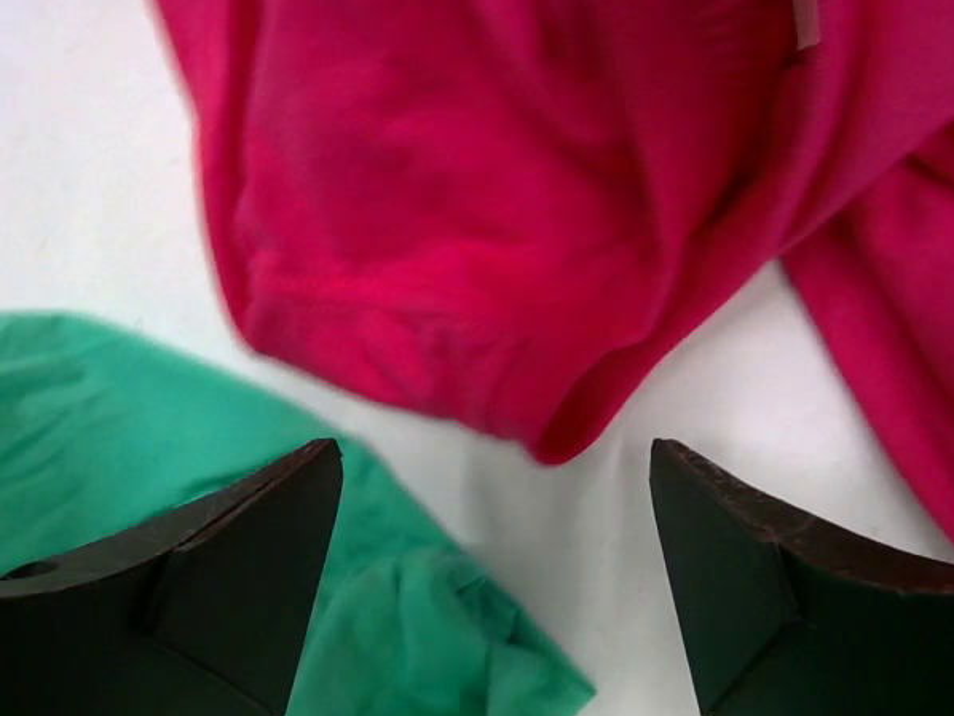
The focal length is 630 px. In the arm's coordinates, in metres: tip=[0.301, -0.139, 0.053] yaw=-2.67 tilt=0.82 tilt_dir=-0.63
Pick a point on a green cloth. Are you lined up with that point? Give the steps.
Green cloth: at (423, 662)
Spot straight below the gripper: (515, 439)
Offset right in the picture ≈ -0.034 m
Offset up in the picture ≈ -0.076 m
Picture right, in the arm's axes = (cos(yaw), sin(yaw)) = (cos(-2.67), sin(-2.67)) = (-0.891, -0.454)
Picture up, in the arm's axes = (-sin(yaw), cos(yaw)) = (0.454, -0.891)
Move = offset right * picture right + offset up * picture up = -0.034 * (-0.891, -0.454) + (-0.076) * (0.454, -0.891) = (-0.004, 0.083) m
New position = tip + move = (0.301, -0.139) + (-0.004, 0.083) = (0.297, -0.056) m
Distance to move = sqrt((-0.004)^2 + 0.083^2) = 0.083 m
Lined up (within 0.02 m)? 0.083 >= 0.02, so no
